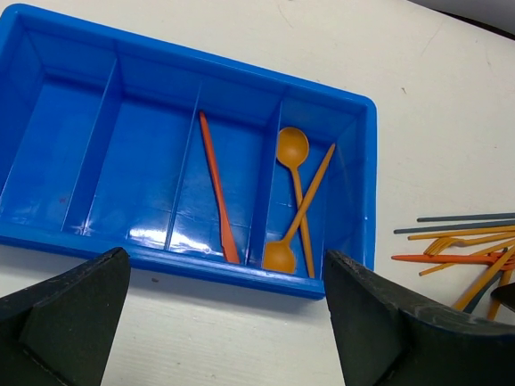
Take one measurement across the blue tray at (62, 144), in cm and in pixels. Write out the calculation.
Physical size ≈ 20.3 cm
Edge pixels: (151, 269), (190, 49)
Size in pixels = √((190 - 151)² + (269 - 49)²) = 223 px
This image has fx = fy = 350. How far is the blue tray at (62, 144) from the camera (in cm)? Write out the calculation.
Distance = focal length × physical size / size in pixels = 350 × 20.3 / 223 = 31.9 cm
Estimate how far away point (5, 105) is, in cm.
30.4
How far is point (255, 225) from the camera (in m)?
0.36
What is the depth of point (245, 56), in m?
0.43
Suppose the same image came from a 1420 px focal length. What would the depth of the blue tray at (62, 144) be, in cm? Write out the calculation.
Distance = focal length × physical size / size in pixels = 1420 × 20.3 / 223 = 129.3 cm
